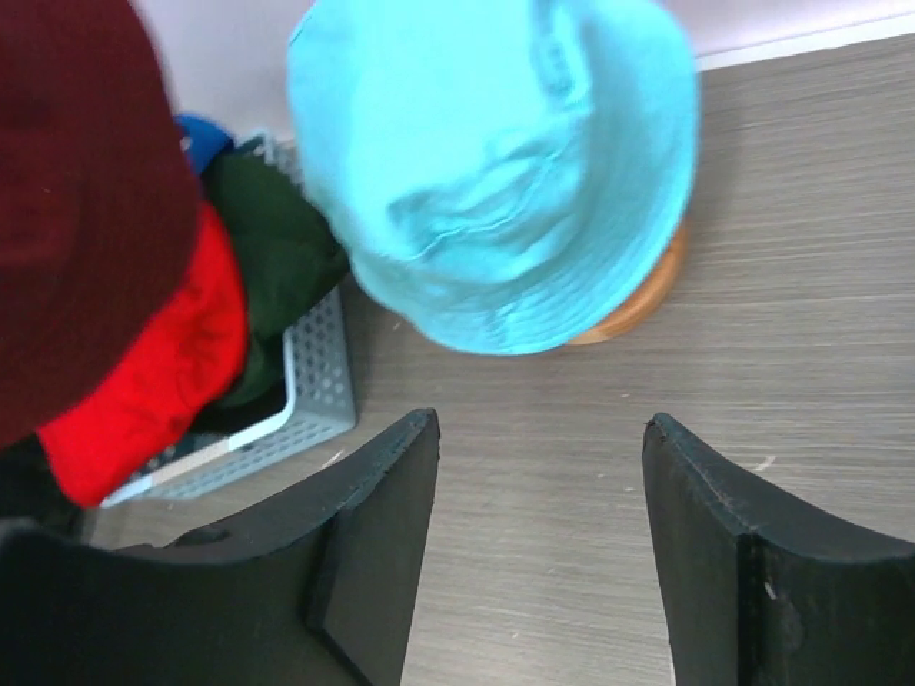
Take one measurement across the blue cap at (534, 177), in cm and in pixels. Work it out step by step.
Physical span ≈ 21.2 cm
Edge pixels: (303, 177), (692, 177)
Apparent span = 692 - 303 = 389 px
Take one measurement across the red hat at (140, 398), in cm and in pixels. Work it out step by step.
Physical span ≈ 22.1 cm
Edge pixels: (68, 496), (238, 267)
Apparent span = √((238 - 68)² + (496 - 267)²) = 285 px
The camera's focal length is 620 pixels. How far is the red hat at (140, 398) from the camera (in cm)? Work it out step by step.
Distance = focal length × physical span / apparent span = 620 × 22.1 / 285 = 48.1 cm
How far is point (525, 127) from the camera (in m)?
0.258
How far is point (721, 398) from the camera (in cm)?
40.6
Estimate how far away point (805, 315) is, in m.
0.401
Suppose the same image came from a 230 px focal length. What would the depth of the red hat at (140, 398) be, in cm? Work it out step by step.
Distance = focal length × physical span / apparent span = 230 × 22.1 / 285 = 17.8 cm
